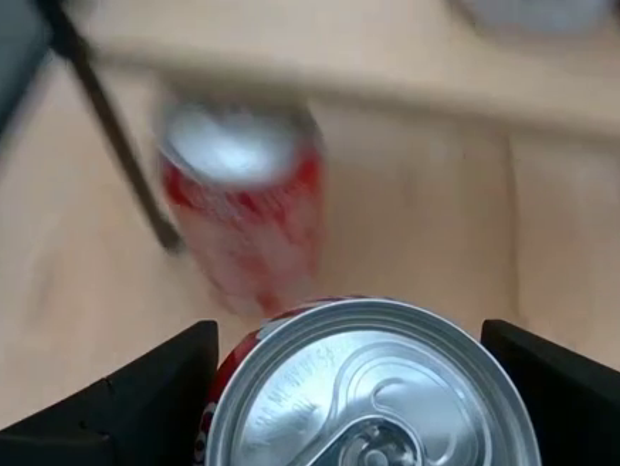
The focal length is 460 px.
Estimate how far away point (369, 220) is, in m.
0.28
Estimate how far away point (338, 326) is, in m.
0.08
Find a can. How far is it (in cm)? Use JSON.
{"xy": [365, 416], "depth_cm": 7.3}
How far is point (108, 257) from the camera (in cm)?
26.9
